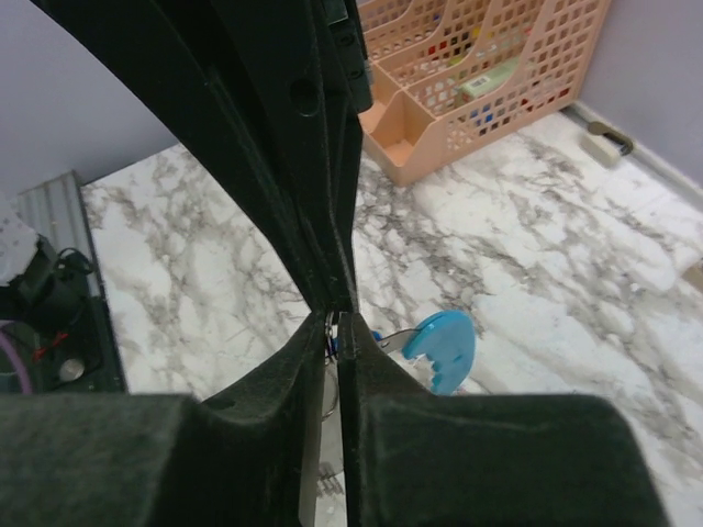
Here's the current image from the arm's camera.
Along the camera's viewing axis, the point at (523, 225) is 55.2 centimetres out.
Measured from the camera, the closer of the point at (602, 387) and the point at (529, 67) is the point at (602, 387).
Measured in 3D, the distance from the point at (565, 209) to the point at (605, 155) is 10.2 centimetres.
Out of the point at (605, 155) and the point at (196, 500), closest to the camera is the point at (196, 500).
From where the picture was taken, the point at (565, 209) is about 55.7 centimetres away.
